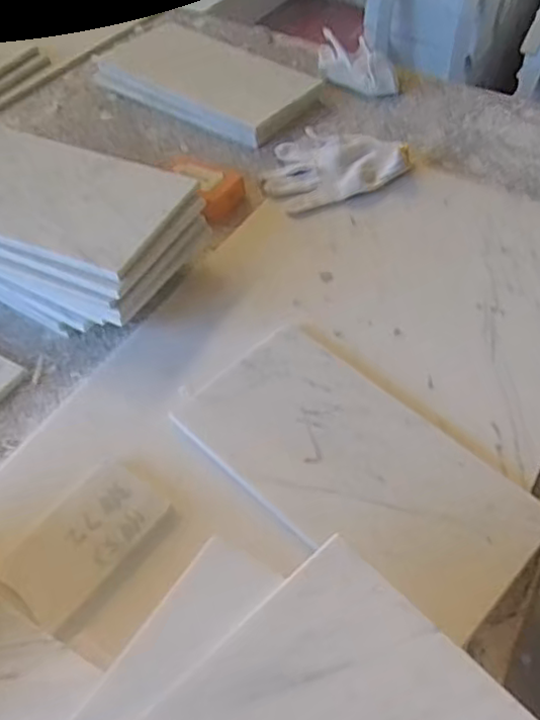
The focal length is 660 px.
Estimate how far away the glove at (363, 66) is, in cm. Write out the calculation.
Edge pixels: (318, 68), (394, 68)
Physical span: about 11.2 cm
Apparent span = 394 - 318 = 76 px
Depth = focal length * physical span / apparent span = 660 * 11.2 / 76 = 97.3 cm
